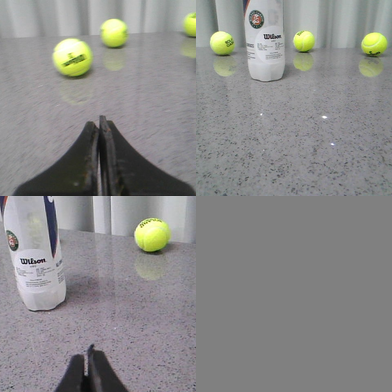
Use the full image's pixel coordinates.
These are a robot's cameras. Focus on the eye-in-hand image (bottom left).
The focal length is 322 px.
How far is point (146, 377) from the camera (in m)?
0.355
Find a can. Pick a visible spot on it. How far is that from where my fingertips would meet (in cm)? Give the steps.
Where the fingertips would meet: pixel (90, 377), depth ≈ 11.7 cm
Can: pixel (32, 237), depth ≈ 42.1 cm
Ahead = object depth - fingertip depth = 42.1 - 11.7 = 30.4 cm
Right of the fingertips ≈ -6.8 cm
Down from the fingertips ≈ -9.9 cm
Total distance = sqrt(ahead^2 + right^2 + down^2) = sqrt(30.4^2 + (-6.8)^2 + (-9.9)^2) = 32.7 cm
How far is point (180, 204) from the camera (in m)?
0.652
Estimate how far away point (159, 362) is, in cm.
37.5
